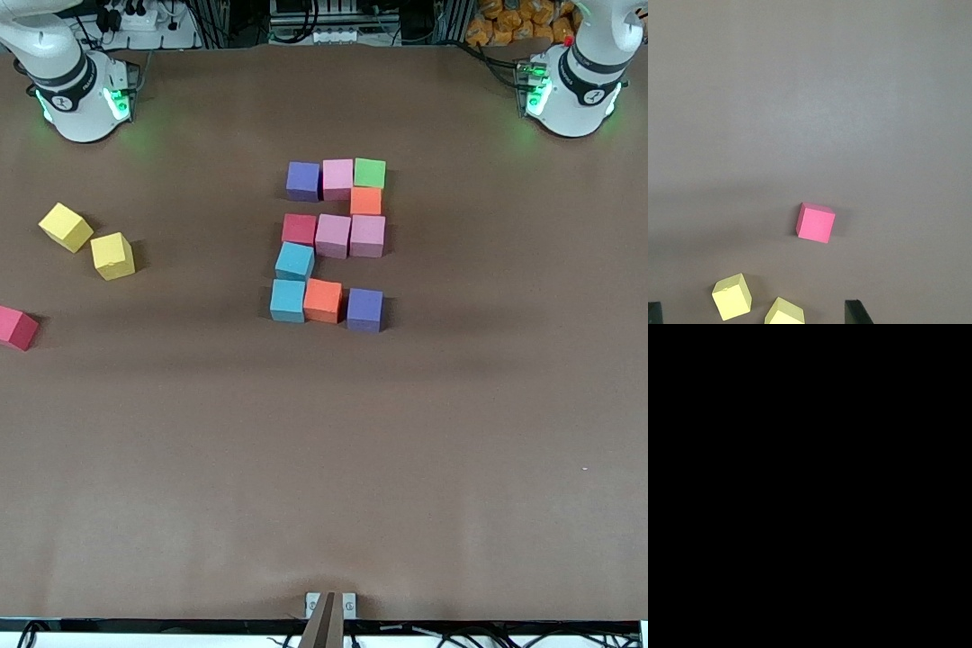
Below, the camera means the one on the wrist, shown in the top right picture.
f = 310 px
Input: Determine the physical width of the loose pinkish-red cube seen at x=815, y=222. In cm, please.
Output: 6.8 centimeters
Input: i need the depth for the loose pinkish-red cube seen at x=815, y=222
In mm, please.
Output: 590 millimeters
